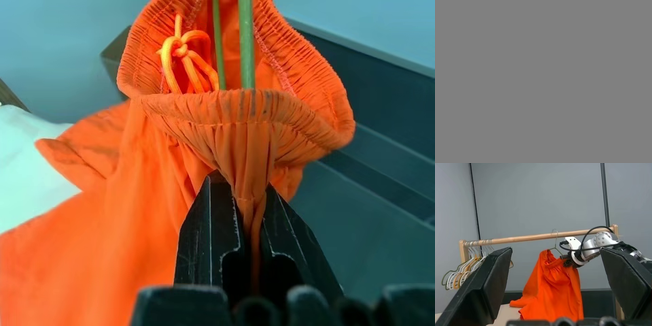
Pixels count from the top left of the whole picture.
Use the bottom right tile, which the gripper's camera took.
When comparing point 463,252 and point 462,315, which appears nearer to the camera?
point 462,315

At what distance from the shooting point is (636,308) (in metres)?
0.07

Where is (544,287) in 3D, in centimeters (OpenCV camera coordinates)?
(0.4, 17.2, 54.9)

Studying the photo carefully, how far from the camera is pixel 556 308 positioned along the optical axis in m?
0.50

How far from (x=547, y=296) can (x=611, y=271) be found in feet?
1.55

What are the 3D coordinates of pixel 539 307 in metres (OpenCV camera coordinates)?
(-0.012, 0.231, 0.498)

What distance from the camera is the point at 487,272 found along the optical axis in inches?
2.63

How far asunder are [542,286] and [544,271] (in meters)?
0.06

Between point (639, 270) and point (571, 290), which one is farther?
point (571, 290)

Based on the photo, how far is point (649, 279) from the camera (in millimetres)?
61

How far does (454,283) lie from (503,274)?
560 millimetres

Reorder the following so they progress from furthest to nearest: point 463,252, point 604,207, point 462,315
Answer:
point 604,207 → point 463,252 → point 462,315

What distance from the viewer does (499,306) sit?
7.8 centimetres

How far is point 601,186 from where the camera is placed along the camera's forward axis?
1.19 meters

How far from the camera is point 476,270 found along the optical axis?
0.231 feet

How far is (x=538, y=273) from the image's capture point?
560mm

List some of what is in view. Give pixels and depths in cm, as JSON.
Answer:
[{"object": "shorts", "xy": [551, 295], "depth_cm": 53.7}, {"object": "wooden rail", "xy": [536, 236], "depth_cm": 66.1}]
